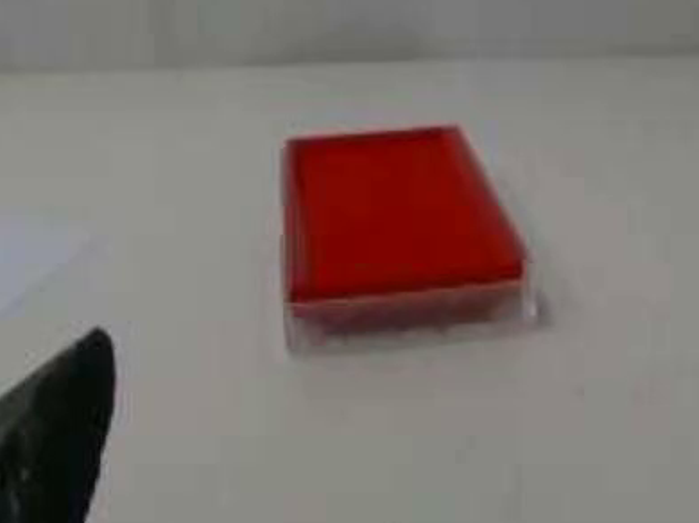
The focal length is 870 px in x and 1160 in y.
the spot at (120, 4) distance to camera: 602mm.
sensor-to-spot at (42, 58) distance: 614mm.
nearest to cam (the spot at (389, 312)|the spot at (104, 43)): The spot at (389, 312).
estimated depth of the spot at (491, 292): 328mm.
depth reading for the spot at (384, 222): 367mm.
